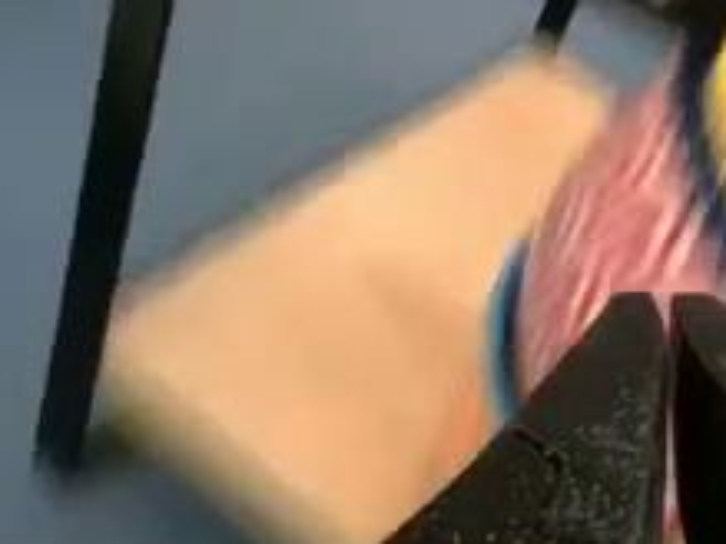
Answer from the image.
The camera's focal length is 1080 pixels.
Comparing point x=488, y=34 and point x=452, y=134, the more distant object is point x=488, y=34.
In terms of distance to the camera, between point x=406, y=194 and point x=349, y=346 the larger belongs to point x=406, y=194.
Depth-wise, of point x=545, y=452 and point x=406, y=210, the nearer is point x=545, y=452.
The camera sees point x=522, y=147 at a depth of 311 mm.
The Euclidean distance from point x=522, y=147 to point x=349, y=346 measures 102 mm.
